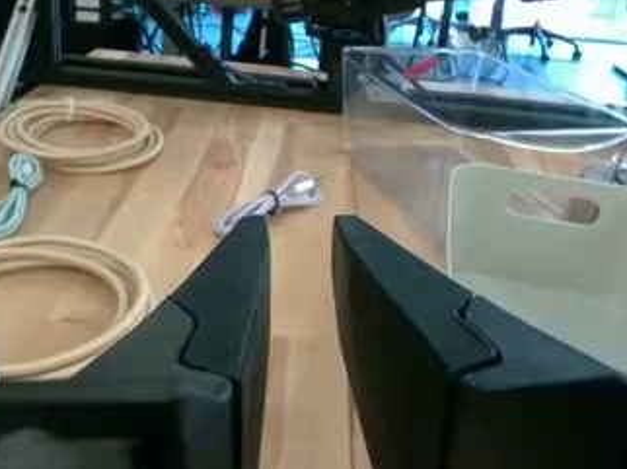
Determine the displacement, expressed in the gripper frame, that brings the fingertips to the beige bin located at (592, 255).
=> right: 211 millimeters; down: 157 millimeters; forward: 263 millimeters
